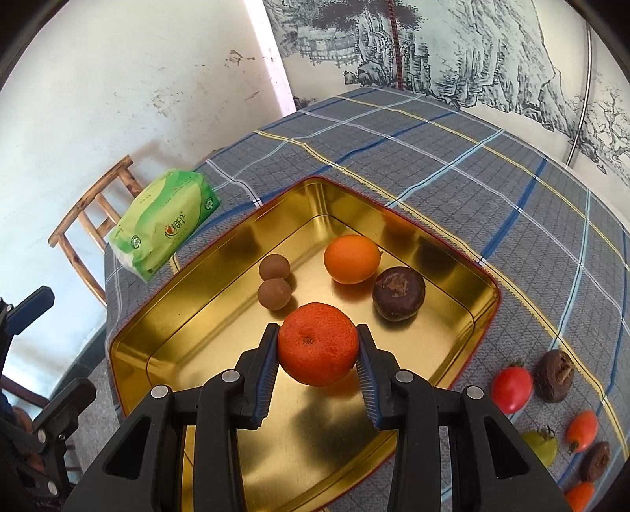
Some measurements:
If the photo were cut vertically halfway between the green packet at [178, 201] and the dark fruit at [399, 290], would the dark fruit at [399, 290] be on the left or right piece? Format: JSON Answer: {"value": "right"}
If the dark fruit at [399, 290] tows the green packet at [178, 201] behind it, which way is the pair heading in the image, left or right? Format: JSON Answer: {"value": "right"}
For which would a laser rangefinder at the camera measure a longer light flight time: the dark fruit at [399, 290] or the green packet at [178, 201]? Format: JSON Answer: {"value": "the green packet"}
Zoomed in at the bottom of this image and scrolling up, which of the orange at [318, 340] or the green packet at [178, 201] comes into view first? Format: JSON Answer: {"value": "the orange"}
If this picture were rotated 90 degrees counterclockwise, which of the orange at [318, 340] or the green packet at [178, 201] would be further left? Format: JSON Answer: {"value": "the green packet"}
